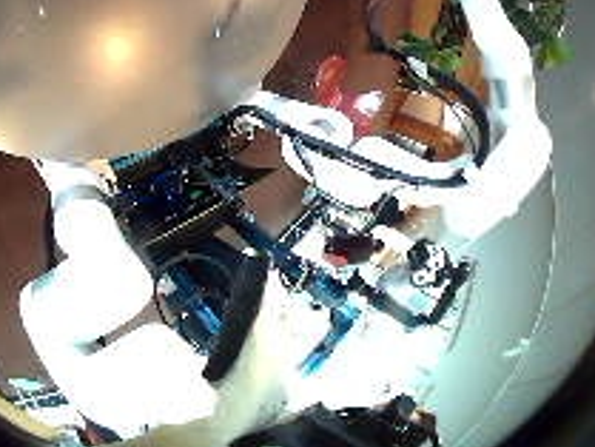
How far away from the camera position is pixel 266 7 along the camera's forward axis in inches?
11.59

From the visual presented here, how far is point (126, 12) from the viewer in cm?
13.3

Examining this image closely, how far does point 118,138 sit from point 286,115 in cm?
34.0

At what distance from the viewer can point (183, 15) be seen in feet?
0.644

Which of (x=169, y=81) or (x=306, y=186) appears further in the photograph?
(x=306, y=186)

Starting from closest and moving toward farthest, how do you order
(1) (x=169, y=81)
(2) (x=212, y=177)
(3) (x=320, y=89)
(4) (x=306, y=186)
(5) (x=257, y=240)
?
(1) (x=169, y=81)
(2) (x=212, y=177)
(5) (x=257, y=240)
(3) (x=320, y=89)
(4) (x=306, y=186)

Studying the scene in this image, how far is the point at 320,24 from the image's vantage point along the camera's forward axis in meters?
1.353

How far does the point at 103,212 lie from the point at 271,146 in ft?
6.217

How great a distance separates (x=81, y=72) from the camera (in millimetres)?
146

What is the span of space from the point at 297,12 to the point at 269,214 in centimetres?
256.5

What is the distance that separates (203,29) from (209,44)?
3.0 centimetres

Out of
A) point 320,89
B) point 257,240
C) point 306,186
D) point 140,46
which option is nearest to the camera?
point 140,46

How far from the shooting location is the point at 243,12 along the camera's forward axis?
0.881 ft

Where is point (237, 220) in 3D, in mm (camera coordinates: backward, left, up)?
(-881, 239, 4)

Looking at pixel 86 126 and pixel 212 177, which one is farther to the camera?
pixel 212 177

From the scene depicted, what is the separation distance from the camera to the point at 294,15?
0.368m

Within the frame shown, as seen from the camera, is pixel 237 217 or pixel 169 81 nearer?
pixel 169 81

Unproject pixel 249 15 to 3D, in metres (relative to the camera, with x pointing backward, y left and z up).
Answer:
(-0.283, 0.085, 0.403)

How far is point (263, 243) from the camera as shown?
840mm

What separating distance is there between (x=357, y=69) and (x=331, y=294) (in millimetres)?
3001

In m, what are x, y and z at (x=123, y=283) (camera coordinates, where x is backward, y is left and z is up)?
(-0.184, 0.165, -0.077)

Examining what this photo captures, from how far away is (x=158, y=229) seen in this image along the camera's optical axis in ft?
1.253

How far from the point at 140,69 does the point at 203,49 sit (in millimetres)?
125
